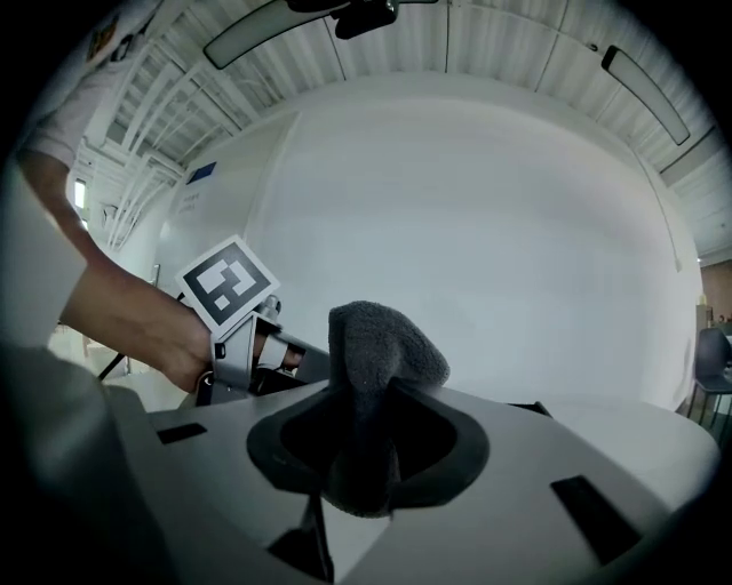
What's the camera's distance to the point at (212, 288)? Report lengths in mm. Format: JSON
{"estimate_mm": 108}
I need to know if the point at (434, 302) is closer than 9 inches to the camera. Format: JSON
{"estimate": false}
